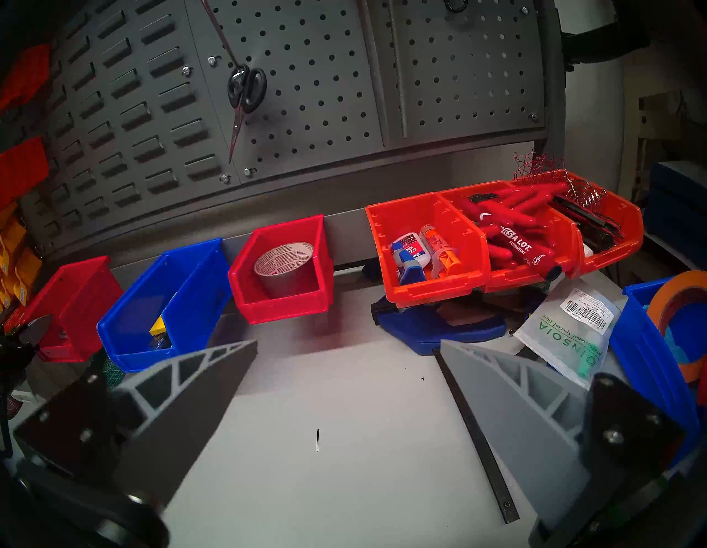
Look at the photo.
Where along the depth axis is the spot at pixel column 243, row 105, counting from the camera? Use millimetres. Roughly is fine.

301 millimetres

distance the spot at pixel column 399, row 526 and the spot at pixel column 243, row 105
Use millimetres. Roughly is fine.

460 millimetres

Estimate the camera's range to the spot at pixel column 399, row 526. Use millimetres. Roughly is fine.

188 millimetres

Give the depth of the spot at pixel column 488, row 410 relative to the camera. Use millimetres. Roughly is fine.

78 millimetres

